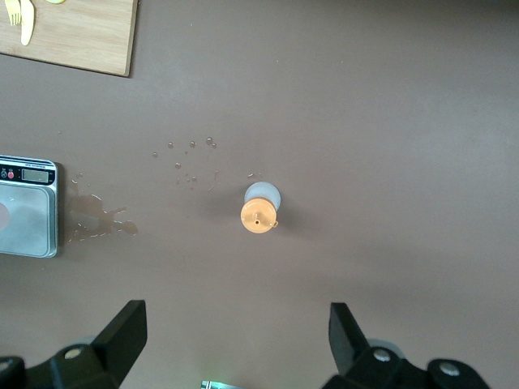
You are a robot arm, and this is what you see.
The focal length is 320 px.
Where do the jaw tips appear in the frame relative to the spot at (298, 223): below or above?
Below.
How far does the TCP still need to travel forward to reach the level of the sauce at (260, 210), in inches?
11.7in.
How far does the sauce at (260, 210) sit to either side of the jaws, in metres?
Right 0.012m.
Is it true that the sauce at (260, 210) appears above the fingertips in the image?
Yes.
